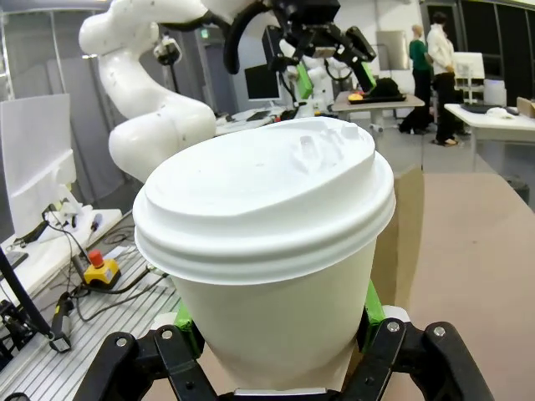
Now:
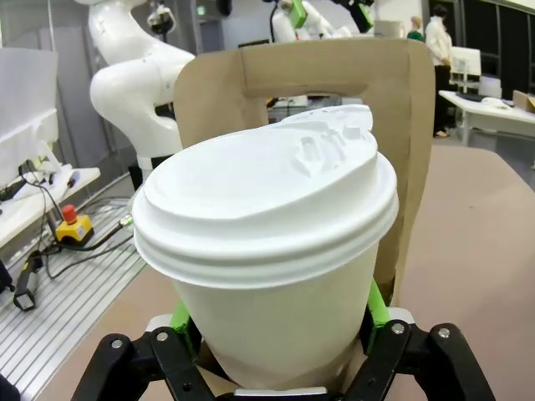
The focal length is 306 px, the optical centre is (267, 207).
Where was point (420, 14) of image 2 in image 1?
[420, 22]
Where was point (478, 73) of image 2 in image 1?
[482, 76]
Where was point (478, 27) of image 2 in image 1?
[478, 29]
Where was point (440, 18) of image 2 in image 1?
[441, 25]
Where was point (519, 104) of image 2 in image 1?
[523, 111]
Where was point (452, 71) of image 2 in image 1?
[456, 77]
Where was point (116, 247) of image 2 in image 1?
[146, 290]
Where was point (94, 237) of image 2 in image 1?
[121, 279]
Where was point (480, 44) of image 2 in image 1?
[481, 46]
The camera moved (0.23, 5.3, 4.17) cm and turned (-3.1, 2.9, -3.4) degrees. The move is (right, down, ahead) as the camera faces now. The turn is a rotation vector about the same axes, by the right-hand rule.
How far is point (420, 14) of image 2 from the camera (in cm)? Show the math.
Match in image 1: (420, 22)
Lens distortion: too large to triangulate
Depth by eye ≈ 424.3 cm
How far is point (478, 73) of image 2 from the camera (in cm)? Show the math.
Match in image 1: (482, 76)
Lens distortion: too large to triangulate
Depth by eye ≈ 342.7 cm
